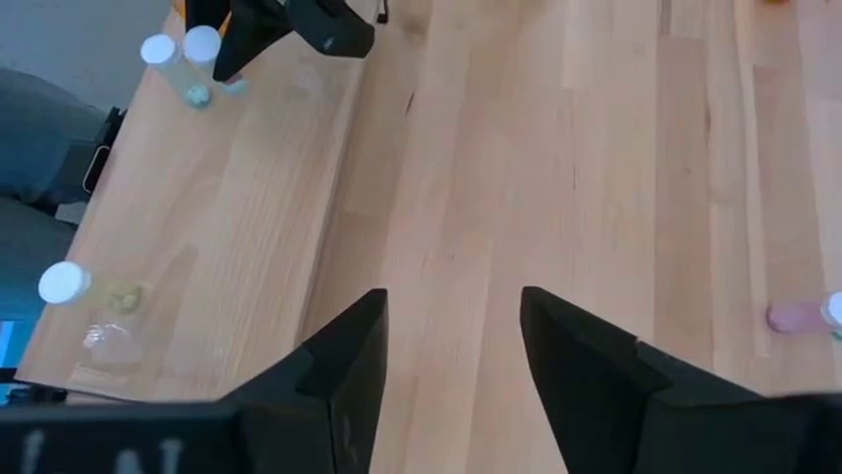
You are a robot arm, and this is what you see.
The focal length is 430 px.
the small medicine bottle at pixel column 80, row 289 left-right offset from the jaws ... 22.8 centimeters to the left.
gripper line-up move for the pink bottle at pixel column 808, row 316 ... 27.8 centimeters to the right, then 11.1 centimeters down.
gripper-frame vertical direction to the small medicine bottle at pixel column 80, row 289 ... Down.
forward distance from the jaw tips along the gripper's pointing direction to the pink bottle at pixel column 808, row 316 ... 17.7 centimeters.
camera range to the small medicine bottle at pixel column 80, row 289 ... 26.8 centimeters.
